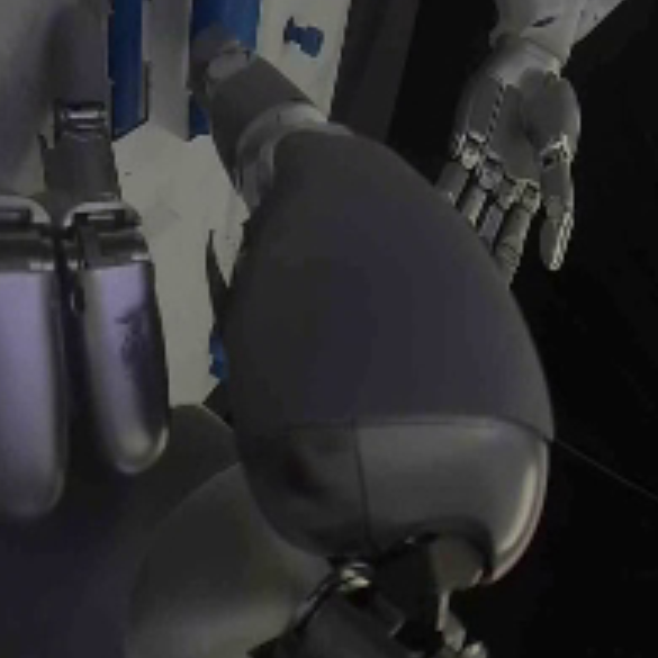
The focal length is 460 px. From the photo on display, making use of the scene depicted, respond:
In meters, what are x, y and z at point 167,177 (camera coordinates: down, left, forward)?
(-0.054, 0.073, 0.192)

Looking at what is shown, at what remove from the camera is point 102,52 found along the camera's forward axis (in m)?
0.123

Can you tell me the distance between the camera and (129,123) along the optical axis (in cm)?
13.3

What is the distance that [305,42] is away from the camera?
0.746ft

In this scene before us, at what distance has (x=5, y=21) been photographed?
84 mm

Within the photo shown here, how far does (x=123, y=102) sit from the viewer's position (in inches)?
4.99

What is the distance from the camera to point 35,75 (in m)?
0.102

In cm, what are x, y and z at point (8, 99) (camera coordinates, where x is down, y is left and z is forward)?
(-4.9, 8.9, 9.7)

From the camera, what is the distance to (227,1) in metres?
0.131

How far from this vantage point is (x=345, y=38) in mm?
366

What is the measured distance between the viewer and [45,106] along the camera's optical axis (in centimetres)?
11.1
